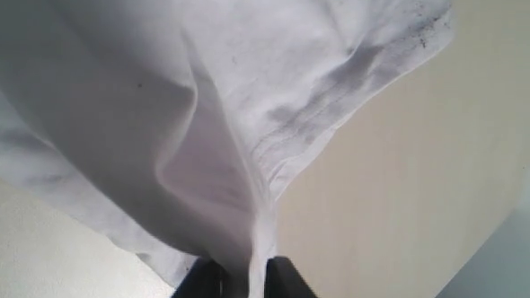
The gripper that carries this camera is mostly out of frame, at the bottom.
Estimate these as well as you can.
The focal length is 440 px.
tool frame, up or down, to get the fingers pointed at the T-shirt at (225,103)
up
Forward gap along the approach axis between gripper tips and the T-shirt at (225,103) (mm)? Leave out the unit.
94
